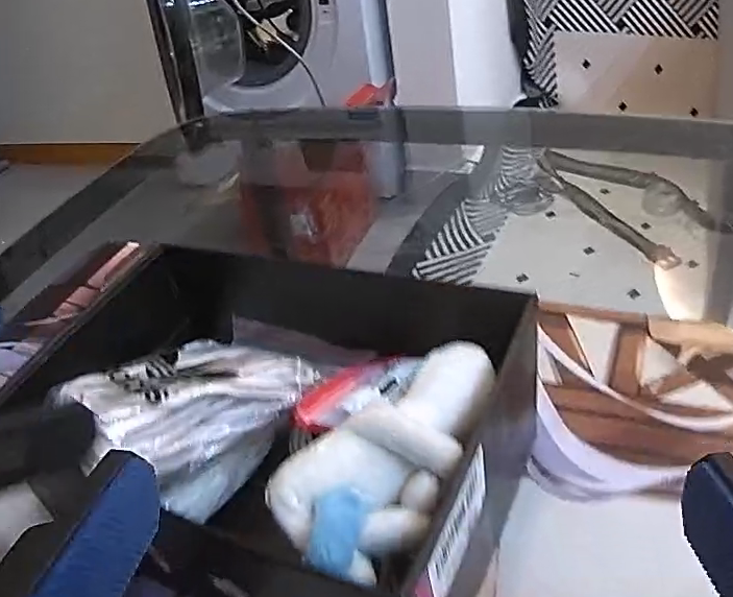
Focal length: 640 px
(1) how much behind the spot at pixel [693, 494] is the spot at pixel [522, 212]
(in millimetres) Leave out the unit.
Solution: 330
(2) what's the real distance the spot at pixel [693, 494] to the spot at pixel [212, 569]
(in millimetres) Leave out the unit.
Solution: 136
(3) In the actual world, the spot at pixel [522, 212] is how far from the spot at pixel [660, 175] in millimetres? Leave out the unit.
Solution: 124
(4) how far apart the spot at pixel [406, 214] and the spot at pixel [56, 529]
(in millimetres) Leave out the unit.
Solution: 386
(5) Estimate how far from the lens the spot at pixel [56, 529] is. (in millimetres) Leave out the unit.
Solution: 84
